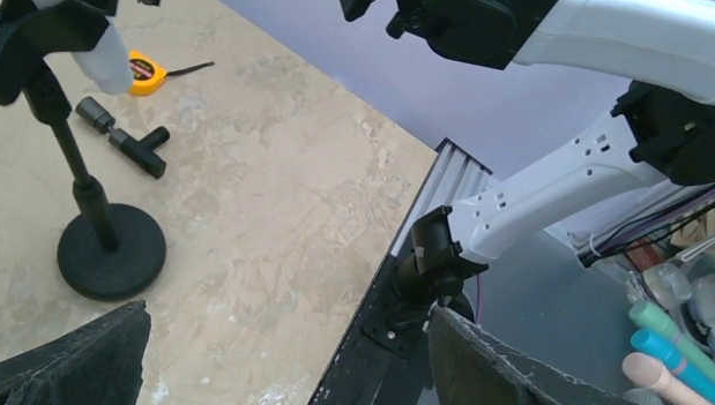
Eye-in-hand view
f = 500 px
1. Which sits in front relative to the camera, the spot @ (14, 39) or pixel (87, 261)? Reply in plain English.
The spot @ (14, 39) is closest.
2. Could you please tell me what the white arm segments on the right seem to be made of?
Smooth white plastic
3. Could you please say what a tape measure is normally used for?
It is normally used for measuring lengths and distances.
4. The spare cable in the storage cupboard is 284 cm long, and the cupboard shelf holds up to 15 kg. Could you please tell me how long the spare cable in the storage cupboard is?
The spare cable is 284 cm long.
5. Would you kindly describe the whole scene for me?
A beige, marbled work surface holds a black stand with a round base, a small black jointed part and a yellow tape measure. On the right, a white and black robot arm is mounted by the edge of the surface, in front of a pale wall. Dark gripper fingers show along the bottom, and some pastel and blue cylindrical items sit in the lower right corner.
